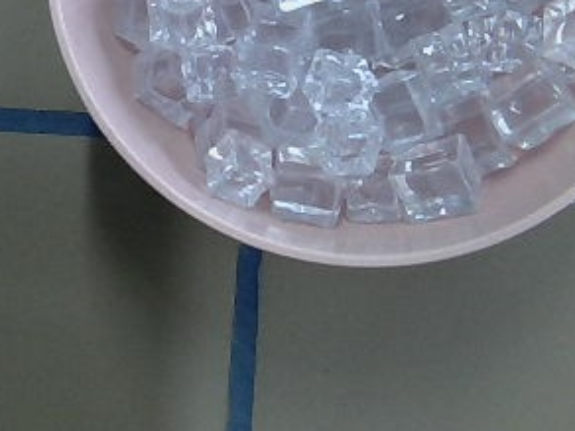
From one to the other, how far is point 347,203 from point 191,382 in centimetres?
10.6

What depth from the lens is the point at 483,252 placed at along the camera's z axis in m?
0.38

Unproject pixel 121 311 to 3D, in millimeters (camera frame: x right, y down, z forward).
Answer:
(-69, 40, 375)

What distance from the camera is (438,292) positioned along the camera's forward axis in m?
0.38

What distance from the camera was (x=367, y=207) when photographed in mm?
327

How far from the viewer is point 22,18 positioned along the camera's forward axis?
377mm

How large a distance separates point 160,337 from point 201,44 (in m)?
0.13

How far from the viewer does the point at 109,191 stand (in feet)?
1.24

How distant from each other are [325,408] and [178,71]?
0.493 ft

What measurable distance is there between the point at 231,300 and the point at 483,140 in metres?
0.12

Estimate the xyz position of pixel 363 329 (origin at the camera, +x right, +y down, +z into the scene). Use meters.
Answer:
(0.030, 0.046, 0.380)

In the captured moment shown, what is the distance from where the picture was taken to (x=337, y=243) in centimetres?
30.9

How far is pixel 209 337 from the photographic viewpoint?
0.38m

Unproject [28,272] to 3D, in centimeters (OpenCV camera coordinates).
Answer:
(-10.8, 2.4, 37.4)

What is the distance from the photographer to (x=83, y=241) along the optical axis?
0.38 meters

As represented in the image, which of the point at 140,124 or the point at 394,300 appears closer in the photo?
the point at 140,124

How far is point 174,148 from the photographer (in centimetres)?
32.0

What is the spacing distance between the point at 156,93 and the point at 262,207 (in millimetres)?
57

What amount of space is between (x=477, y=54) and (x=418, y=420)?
15.0 centimetres

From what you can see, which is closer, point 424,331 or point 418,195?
point 418,195

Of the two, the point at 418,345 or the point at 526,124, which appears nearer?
the point at 526,124
